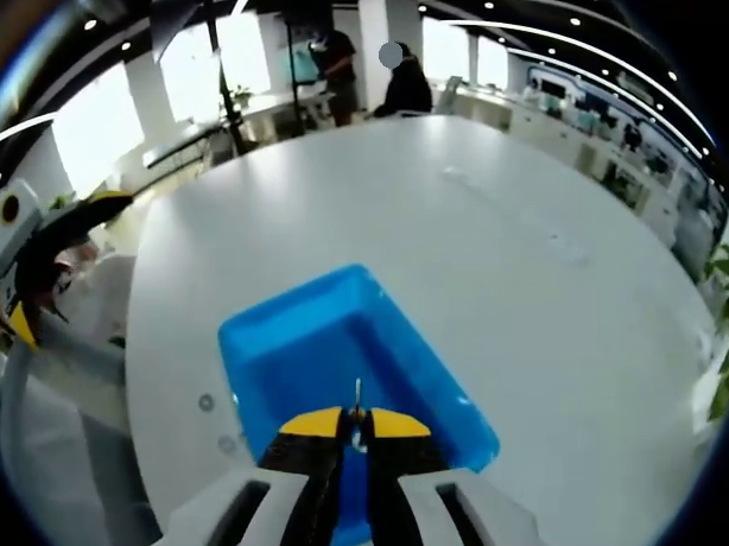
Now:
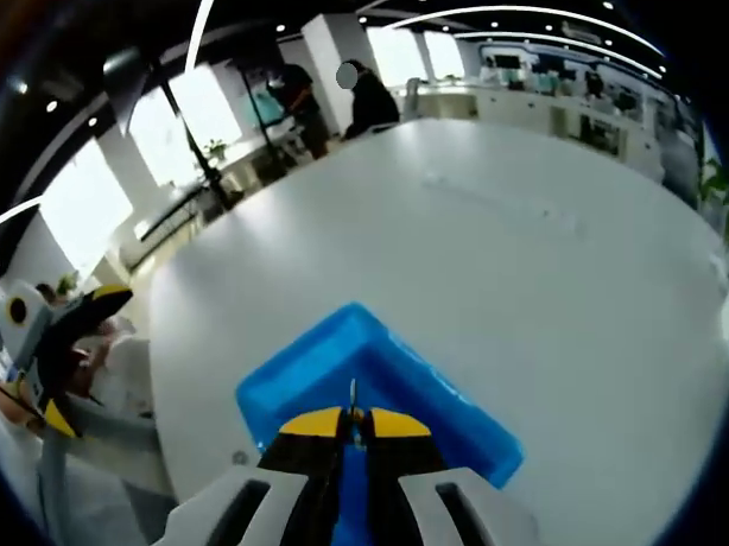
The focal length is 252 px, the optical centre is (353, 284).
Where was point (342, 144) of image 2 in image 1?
[367, 119]
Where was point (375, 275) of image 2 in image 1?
[379, 248]
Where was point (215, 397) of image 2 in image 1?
[192, 334]
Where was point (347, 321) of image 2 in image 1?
[347, 281]
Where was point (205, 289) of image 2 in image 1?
[204, 225]
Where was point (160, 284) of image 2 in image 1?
[157, 214]
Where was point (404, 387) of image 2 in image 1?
[388, 360]
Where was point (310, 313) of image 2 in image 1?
[307, 269]
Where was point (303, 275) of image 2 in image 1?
[307, 232]
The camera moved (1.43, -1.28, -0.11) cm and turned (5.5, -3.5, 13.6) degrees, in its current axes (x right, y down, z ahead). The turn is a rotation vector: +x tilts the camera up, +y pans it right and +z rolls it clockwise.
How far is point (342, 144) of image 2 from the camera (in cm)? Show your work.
In image 1: (367, 119)
Lens distortion: too large to triangulate
Estimated depth ≈ 167.9 cm
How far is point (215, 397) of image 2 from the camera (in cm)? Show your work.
In image 1: (192, 334)
Lens distortion: too large to triangulate
Estimated depth ≈ 22.8 cm
